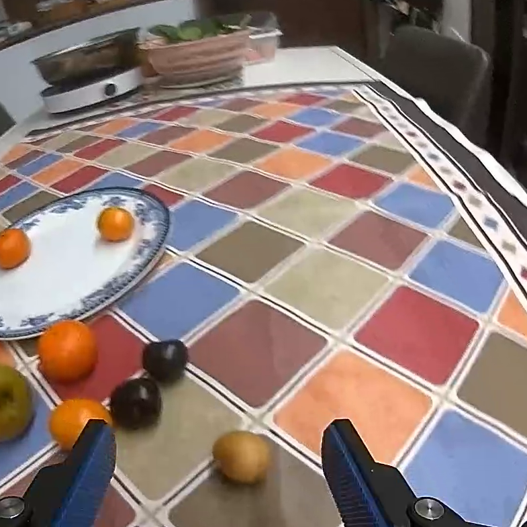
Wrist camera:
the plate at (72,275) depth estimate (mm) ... 341
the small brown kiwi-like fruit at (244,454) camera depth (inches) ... 7.2
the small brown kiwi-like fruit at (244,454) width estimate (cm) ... 2.7
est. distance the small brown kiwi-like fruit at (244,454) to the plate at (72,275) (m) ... 0.231
